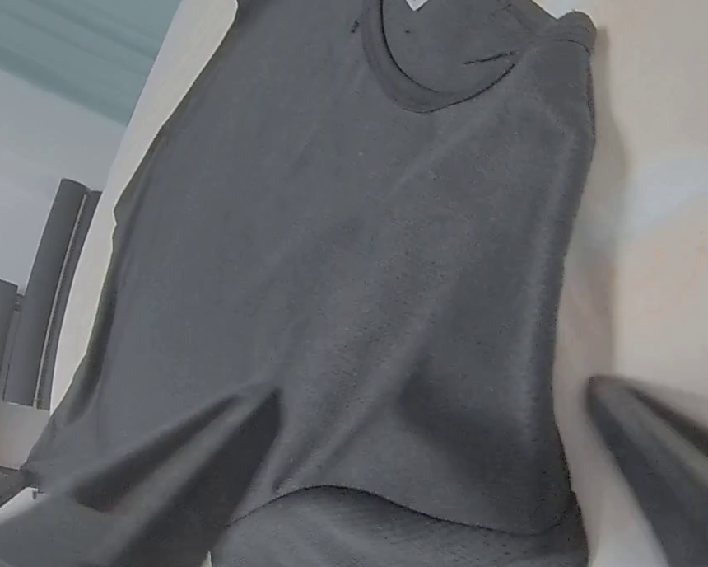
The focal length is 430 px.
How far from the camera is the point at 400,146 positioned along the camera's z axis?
0.510 feet

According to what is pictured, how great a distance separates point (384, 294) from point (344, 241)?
33mm

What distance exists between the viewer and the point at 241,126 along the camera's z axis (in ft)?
0.959

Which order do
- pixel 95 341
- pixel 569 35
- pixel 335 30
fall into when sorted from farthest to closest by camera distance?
pixel 95 341
pixel 335 30
pixel 569 35

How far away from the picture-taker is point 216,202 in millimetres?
294

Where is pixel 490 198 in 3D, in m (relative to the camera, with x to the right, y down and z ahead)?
(0.041, -0.025, 0.124)

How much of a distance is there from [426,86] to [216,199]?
0.622ft

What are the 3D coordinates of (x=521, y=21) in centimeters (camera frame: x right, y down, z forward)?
(5.7, -8.9, 12.0)

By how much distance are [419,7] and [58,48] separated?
2567 mm

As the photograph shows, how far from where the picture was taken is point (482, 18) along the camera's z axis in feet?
0.442

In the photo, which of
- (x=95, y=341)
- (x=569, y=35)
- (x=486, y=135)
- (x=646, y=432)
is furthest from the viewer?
(x=95, y=341)

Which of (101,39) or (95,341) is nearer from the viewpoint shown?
(95,341)

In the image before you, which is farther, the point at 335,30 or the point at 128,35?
the point at 128,35

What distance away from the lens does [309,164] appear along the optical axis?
8.06 inches

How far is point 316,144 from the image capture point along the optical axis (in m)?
0.205

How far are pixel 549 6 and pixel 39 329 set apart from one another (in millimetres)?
2486

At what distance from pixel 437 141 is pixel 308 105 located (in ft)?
0.354

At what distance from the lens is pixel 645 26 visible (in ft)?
0.281

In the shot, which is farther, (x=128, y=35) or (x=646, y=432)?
(x=128, y=35)

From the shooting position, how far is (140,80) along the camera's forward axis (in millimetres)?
2096

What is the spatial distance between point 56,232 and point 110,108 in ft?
2.681

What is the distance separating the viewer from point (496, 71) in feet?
0.409

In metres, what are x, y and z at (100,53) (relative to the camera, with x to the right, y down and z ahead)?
(-1.397, -1.116, 1.907)
